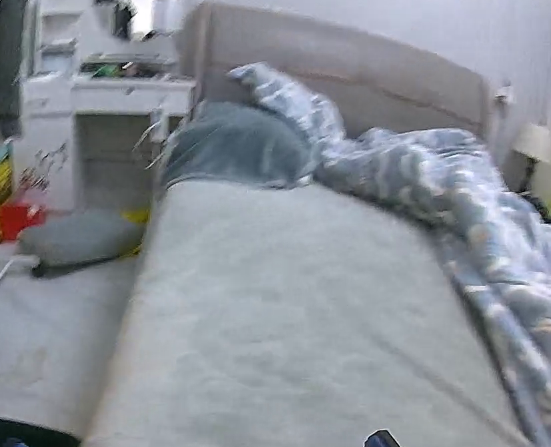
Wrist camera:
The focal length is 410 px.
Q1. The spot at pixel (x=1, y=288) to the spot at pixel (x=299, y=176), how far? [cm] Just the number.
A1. 103.3

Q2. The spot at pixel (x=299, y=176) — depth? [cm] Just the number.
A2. 115.7

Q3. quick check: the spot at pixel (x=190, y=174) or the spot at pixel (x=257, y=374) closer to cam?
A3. spot at pixel (x=257, y=374)

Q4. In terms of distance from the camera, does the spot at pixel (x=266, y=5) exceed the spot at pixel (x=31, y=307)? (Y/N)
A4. Y

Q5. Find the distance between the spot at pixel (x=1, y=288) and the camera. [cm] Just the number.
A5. 114.7

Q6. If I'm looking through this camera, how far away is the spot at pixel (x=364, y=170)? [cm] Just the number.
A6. 111.8

